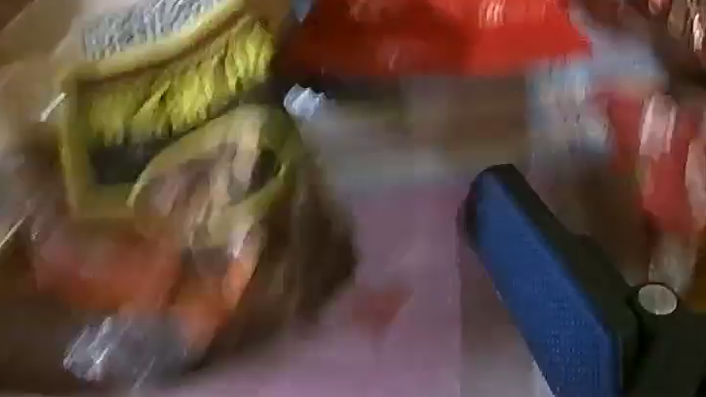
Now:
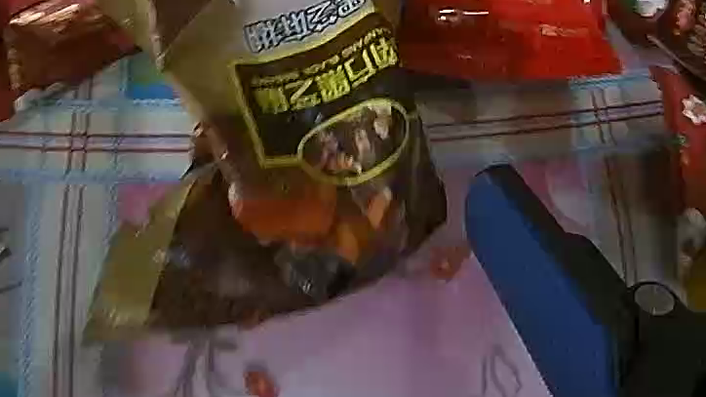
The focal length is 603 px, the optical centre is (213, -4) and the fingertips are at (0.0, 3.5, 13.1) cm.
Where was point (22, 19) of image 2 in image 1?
out of view
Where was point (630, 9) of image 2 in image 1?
out of view
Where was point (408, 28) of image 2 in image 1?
[318, 23]
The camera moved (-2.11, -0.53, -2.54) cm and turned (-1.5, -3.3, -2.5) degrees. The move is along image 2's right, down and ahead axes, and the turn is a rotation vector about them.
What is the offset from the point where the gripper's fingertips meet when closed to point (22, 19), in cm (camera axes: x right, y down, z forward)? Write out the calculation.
In image 1: out of view, so can't triangulate
Depth ≈ 13.9 cm
Right of the camera = (x - centre x) · depth / focal length = (22 - 213) · 13.9 / 603 = -4.4 cm
Down from the camera = (y - centre y) · depth / focal length = (19 - (-4)) · 13.9 / 603 = 0.5 cm
Offset = (right, down, depth) - fingertips = (-4.4, 0.5, 13.9) - (0.0, 3.5, 13.1) = (-4.4, -3.0, 0.8) cm
Between the fingers? no
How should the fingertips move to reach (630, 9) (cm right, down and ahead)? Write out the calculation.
In image 1: out of view, so can't triangulate
Depth ≈ 14.9 cm
Right of the camera ≈ 12.5 cm
Down from the camera ≈ 0.4 cm
Offset = (right, down, depth) - fingertips = (12.5, 0.4, 14.9) - (0.0, 3.5, 13.1) = (12.5, -3.1, 1.8) cm
Between the fingers? no
